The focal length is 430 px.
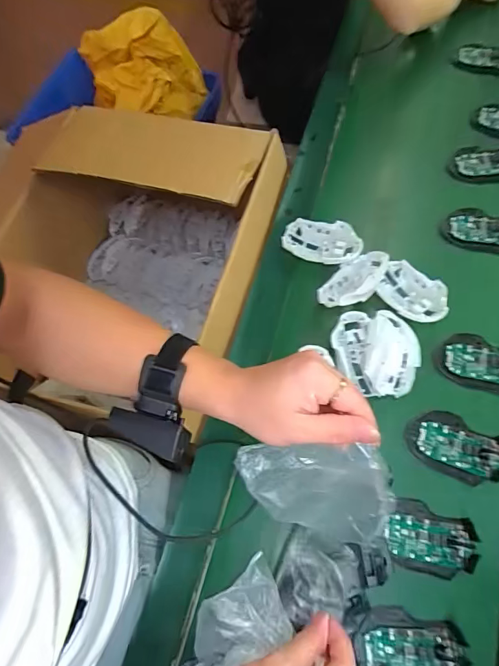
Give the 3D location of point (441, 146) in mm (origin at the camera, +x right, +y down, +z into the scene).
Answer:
(376, -365, 849)

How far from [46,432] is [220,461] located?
0.783ft

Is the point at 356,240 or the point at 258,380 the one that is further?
the point at 356,240

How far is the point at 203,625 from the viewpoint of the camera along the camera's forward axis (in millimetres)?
380

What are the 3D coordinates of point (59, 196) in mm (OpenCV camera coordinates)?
(-399, -286, 912)

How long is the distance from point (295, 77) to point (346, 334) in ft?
2.686

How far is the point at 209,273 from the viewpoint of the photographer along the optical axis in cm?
85.5

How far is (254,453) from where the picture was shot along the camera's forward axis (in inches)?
15.51

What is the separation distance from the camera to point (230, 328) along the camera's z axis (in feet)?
2.355

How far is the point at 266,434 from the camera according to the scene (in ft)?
1.162

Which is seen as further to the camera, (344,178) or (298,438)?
(344,178)

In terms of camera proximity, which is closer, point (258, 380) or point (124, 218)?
point (258, 380)

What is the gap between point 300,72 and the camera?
1.081 metres

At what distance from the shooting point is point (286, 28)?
1030 millimetres

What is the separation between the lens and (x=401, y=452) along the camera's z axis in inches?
21.09

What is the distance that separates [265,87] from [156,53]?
1.420ft

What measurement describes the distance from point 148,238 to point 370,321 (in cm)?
51.5

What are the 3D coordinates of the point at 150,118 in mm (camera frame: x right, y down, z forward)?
(-164, -356, 717)

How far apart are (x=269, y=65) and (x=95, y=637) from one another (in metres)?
1.208

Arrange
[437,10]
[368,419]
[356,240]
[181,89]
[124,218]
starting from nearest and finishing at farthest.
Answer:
1. [368,419]
2. [356,240]
3. [437,10]
4. [124,218]
5. [181,89]

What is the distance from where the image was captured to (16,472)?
307mm

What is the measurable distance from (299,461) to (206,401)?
9.7 cm

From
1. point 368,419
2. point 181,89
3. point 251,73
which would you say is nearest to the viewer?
point 368,419
